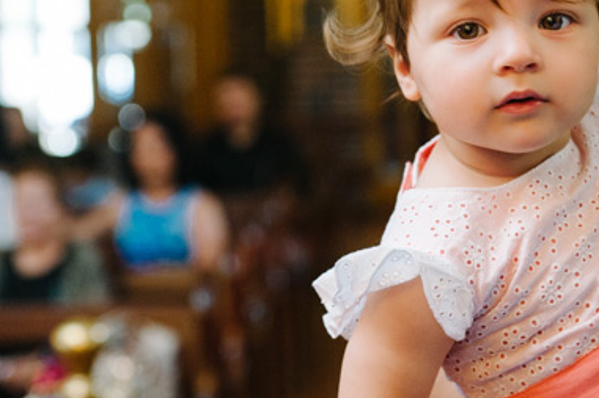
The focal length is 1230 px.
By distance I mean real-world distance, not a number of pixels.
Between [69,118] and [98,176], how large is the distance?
13.6 ft

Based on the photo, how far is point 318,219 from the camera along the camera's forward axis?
29.1 ft

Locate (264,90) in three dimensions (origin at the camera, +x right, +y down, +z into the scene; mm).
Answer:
(-368, -1153, 13078)

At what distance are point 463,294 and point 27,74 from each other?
12.1 metres

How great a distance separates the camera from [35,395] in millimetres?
2704

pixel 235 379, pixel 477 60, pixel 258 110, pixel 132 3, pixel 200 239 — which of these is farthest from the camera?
pixel 132 3

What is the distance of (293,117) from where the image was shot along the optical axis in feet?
39.7

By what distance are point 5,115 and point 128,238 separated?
11.1 ft

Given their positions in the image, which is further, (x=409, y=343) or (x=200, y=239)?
(x=200, y=239)

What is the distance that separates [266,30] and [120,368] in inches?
373

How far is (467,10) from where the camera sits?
3.44ft

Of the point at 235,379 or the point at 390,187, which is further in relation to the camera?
the point at 390,187

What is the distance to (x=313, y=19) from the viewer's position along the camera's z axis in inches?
523

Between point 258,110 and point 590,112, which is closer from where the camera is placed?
point 590,112

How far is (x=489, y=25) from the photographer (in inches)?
41.1

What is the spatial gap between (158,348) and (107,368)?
0.17 meters

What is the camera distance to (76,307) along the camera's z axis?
3.72 metres

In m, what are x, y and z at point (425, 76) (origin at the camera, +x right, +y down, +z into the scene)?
(0.11, -0.11, 1.07)

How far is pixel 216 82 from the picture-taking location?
39.5 ft

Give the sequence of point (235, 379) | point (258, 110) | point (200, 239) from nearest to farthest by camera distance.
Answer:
point (235, 379), point (200, 239), point (258, 110)

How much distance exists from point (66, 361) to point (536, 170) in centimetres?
159

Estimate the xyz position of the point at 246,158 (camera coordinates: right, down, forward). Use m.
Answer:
(-0.37, -0.28, 8.45)

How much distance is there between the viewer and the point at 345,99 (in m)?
13.3
